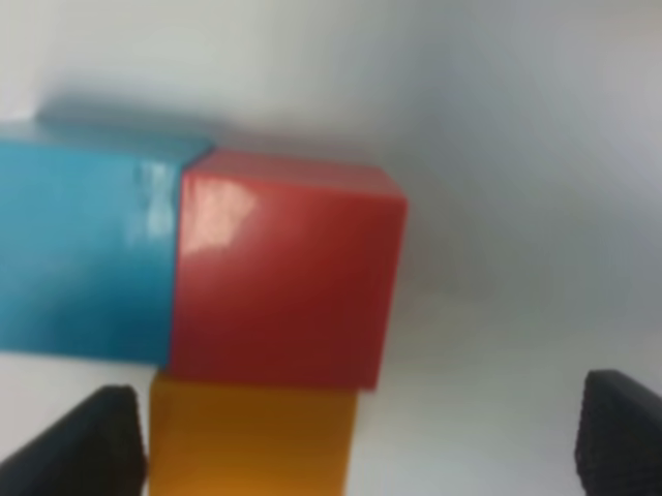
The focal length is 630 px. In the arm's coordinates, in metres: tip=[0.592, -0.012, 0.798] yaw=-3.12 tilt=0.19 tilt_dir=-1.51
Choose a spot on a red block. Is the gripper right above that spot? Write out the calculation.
Red block: at (284, 270)
Spot straight below the gripper: (344, 394)
Error right in the image ~ -0.011 m
Error up in the image ~ 0.025 m
Image right, in the arm's axes = (cos(yaw), sin(yaw)) = (cos(-3.12), sin(-3.12)) = (-1.000, -0.022)
Image up, in the arm's axes = (-sin(yaw), cos(yaw)) = (0.022, -1.000)
Move = error right * image right + error up * image up = -0.011 * (-1.000, -0.022) + 0.025 * (0.022, -1.000) = (0.012, -0.025) m
Target = tip + move = (0.592, -0.012) + (0.012, -0.025) = (0.604, -0.037) m
Length of the move = sqrt(0.012**2 + (-0.025)**2) = 0.028 m
Lined up (within 0.02 m)? 0.028 >= 0.02, so no
